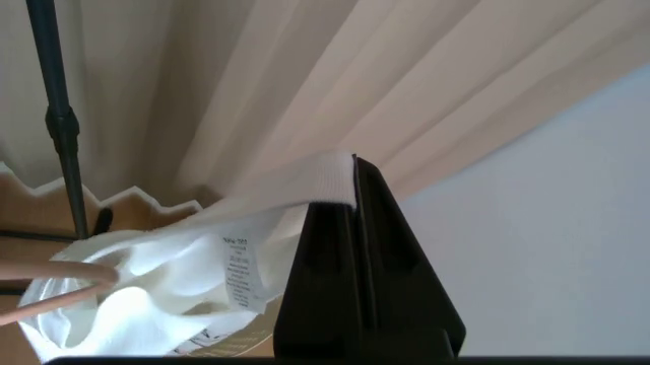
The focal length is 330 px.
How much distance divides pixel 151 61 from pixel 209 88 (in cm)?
12.2

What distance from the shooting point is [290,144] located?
0.906m

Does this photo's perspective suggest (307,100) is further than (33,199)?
No

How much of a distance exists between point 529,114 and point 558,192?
20.6 cm

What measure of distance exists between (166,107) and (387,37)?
53.5cm

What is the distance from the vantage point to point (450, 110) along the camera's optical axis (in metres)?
0.785

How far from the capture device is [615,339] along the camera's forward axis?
66.8 cm

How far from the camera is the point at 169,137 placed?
2.906 ft

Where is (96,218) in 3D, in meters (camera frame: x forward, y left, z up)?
(1.063, 0.744, -0.114)

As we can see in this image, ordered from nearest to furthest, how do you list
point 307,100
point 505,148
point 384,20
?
point 384,20
point 307,100
point 505,148

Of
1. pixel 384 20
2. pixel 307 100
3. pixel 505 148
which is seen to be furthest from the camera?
pixel 505 148

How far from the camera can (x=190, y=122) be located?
2.714 ft

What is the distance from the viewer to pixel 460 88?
723mm

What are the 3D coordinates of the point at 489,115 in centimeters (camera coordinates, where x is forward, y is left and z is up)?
(80.7, -40.9, 17.1)

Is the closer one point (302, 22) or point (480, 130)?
point (302, 22)

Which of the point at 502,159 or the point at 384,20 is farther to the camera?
the point at 502,159

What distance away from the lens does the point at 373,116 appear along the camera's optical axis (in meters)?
0.801

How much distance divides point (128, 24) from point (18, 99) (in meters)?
0.371

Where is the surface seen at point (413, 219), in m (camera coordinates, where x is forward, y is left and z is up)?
(1.166, -0.321, -0.127)

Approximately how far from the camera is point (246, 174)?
1.049 m

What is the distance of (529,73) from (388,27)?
34.6cm

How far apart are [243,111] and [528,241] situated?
79.1 cm

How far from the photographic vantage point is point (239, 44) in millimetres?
619
